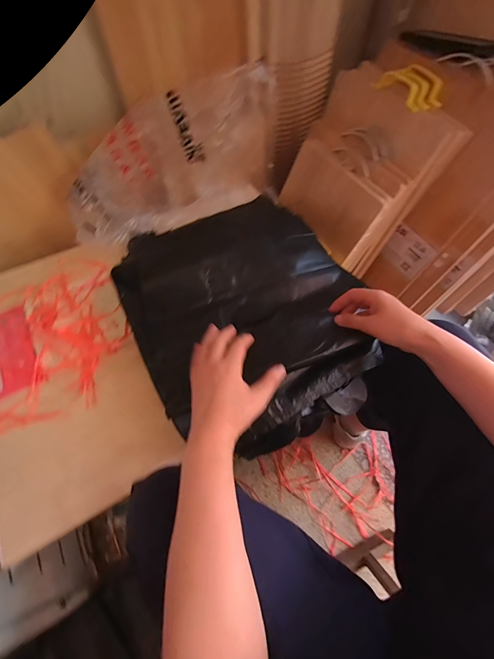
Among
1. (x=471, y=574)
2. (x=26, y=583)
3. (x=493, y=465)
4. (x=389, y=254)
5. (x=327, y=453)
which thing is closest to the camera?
(x=471, y=574)

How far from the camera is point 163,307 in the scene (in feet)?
1.60

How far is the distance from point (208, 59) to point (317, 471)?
974 mm

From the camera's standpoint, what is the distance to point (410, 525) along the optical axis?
0.42 metres

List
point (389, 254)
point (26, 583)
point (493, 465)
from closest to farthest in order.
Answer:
point (493, 465) < point (26, 583) < point (389, 254)

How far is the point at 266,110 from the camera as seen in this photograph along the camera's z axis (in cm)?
66.8

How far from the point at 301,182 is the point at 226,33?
0.32 meters

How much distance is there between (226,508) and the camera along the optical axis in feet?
0.98

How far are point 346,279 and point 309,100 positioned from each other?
481 millimetres

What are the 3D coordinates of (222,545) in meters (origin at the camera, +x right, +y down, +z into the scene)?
(-0.022, 0.200, 0.281)

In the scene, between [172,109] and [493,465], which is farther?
[172,109]

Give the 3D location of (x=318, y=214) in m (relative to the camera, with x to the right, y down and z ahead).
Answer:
(0.161, -0.259, 0.682)

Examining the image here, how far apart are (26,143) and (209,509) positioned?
0.70 m

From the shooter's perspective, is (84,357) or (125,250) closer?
(84,357)

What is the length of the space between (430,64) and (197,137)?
0.44 meters

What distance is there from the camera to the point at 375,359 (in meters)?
0.45

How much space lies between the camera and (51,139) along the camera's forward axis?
0.59m

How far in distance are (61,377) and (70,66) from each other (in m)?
0.54

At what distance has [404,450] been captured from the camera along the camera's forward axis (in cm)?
46.4

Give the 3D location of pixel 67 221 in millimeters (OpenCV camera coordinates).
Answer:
(-396, -239, 669)

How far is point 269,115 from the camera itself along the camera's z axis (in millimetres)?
685

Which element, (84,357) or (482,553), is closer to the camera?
(482,553)

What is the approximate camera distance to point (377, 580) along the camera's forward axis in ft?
2.10
